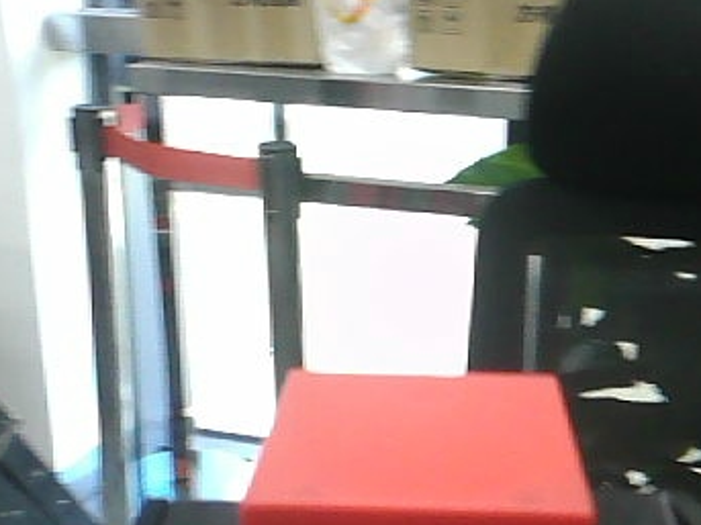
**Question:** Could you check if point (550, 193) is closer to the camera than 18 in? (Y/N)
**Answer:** N.

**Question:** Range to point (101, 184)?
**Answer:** Around 156.7 cm.

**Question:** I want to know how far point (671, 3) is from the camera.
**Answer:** Around 58.5 cm.

